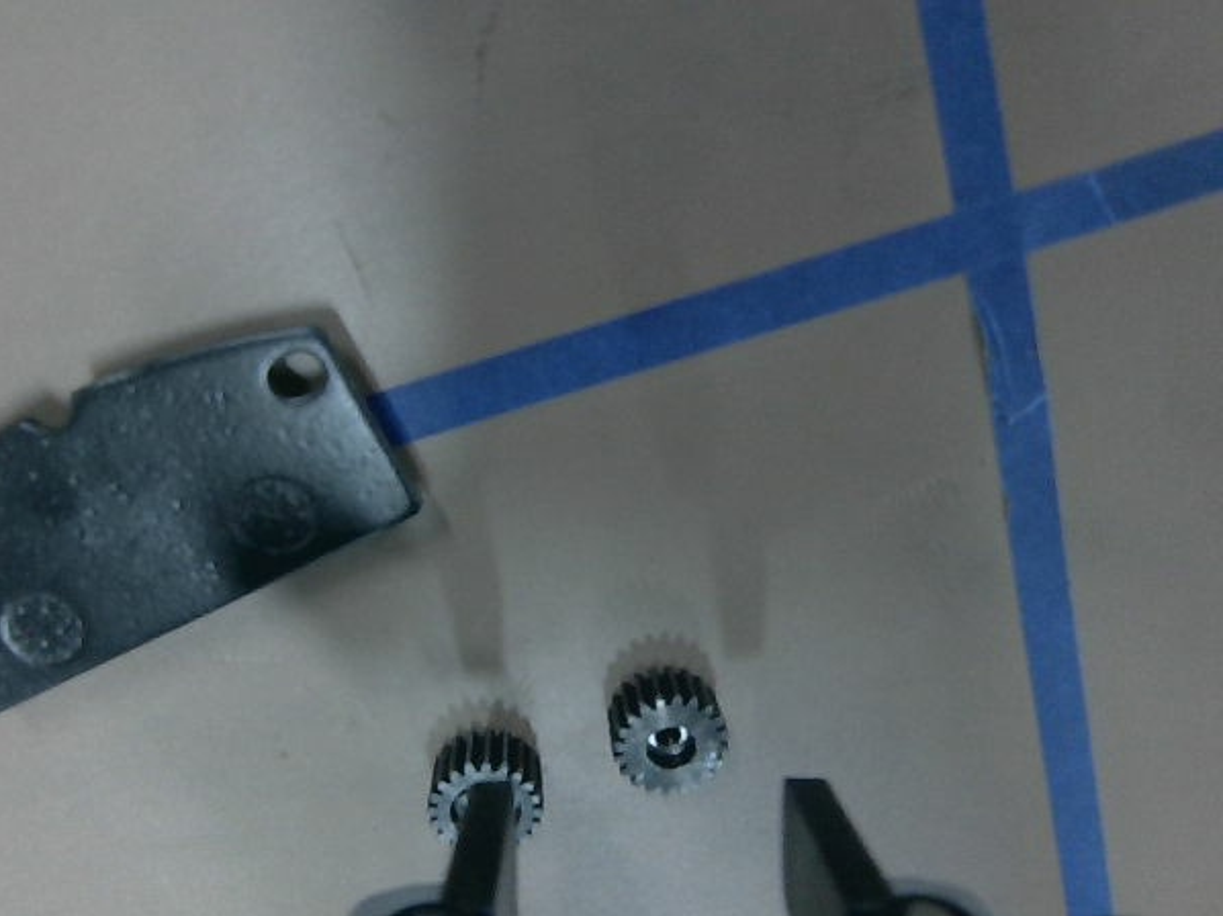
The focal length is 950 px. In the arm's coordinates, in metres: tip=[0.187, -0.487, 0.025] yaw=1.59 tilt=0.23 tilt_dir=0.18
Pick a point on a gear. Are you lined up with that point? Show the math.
Gear: pixel (665, 720)
Where the gripper would land: (634, 758)
Error right in the picture ≈ 0.006 m
Error up in the picture ≈ 0.009 m
Picture right, in the arm's axes = (cos(yaw), sin(yaw)) = (cos(1.59), sin(1.59)) = (-0.019, 1.000)
Picture up, in the arm's axes = (-sin(yaw), cos(yaw)) = (-1.000, -0.019)
Move = error right × picture right + error up × picture up = 0.006 × (-0.019, 1.000) + 0.009 × (-1.000, -0.019) = (-0.009, 0.006) m
Target = tip + move = (0.187, -0.487) + (-0.009, 0.006) = (0.178, -0.481) m
Length of the move = √((-0.009)² + 0.006²) = 0.011 m
Lined up (within 0.02 m)? 0.011 < 0.02, so yes
